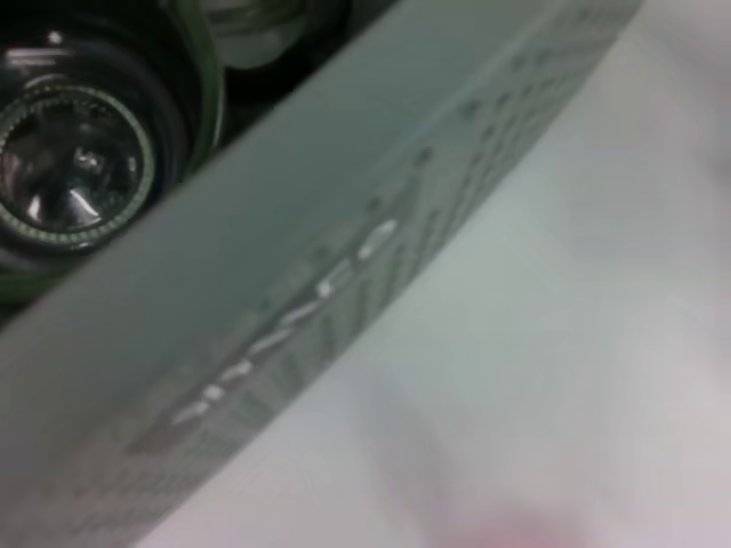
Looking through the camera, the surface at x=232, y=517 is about 19.7 cm away.
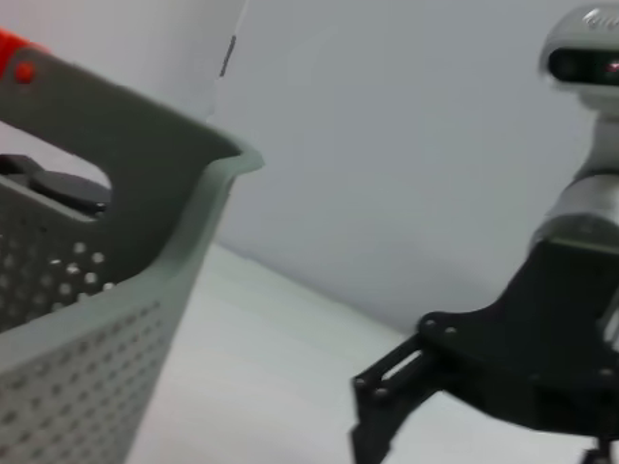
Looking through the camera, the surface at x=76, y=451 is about 26.9 cm away.
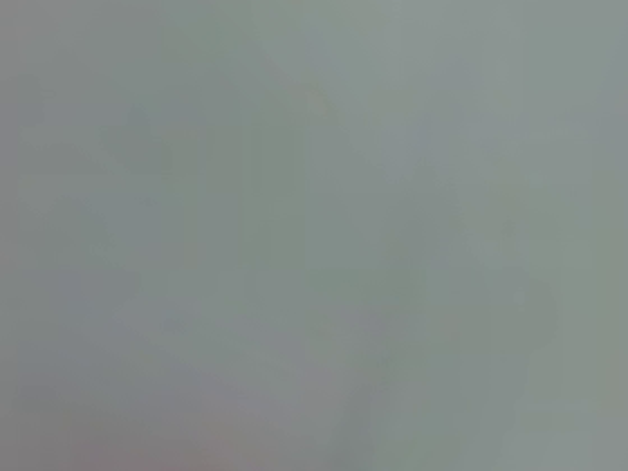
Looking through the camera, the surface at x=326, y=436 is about 49.2 cm away.
